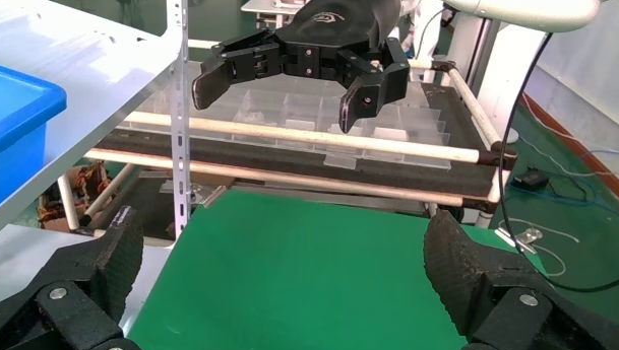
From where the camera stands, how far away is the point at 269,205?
2.555ft

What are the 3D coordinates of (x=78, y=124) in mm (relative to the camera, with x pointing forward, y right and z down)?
(401, -219, -49)

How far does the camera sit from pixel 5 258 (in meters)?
0.747

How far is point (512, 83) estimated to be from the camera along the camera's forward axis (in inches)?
62.46

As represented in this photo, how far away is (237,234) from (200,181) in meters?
0.358

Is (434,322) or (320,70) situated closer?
(320,70)

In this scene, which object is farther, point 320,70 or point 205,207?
point 205,207

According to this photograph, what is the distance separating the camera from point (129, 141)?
0.990 metres

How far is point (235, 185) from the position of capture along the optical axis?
1020 millimetres

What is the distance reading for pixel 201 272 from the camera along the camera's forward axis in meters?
0.616

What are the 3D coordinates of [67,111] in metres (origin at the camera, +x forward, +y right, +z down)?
(0.418, -0.240, -0.064)

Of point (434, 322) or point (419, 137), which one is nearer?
point (434, 322)

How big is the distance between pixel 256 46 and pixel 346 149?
67.3 cm

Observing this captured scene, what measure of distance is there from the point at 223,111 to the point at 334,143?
312 millimetres

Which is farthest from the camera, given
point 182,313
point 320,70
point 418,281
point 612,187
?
point 612,187

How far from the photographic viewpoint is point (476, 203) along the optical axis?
957 mm

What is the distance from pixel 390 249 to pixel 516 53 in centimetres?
113.6

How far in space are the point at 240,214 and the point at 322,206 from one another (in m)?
0.150

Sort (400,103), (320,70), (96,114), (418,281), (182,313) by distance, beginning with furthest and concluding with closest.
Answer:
(400,103)
(418,281)
(182,313)
(96,114)
(320,70)

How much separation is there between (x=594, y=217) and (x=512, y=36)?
117.7 cm

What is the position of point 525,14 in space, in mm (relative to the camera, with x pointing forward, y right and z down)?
(545, 246, -184)

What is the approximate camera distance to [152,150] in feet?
3.214

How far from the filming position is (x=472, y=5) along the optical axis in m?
0.549
